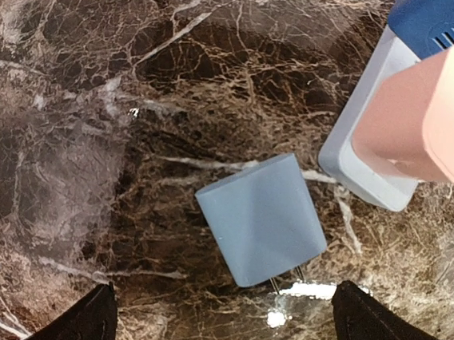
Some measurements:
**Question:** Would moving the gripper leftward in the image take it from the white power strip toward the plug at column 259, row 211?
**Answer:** yes

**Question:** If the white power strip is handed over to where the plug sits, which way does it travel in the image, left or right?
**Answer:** left

